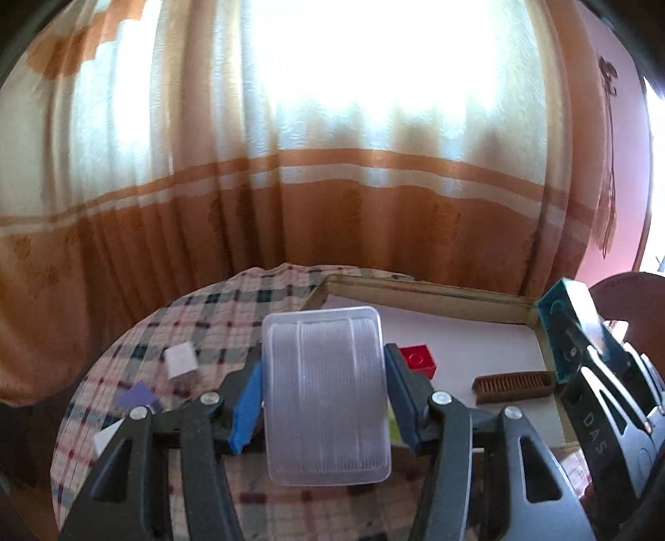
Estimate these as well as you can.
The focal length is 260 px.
the plaid cloth at x=199, y=325-the white charger at x=180, y=357 closer to camera ... the white charger
closer one (the gold tin tray at x=415, y=286, the brown comb at x=515, y=384) ... the brown comb
measured depth of the spot at pixel x=258, y=399 ... 0.09 meters
far object the purple box at x=139, y=395 vs the spot at pixel x=468, y=272 ... the spot at pixel x=468, y=272
estimated depth of the red brick at x=420, y=360 ... 0.22 meters
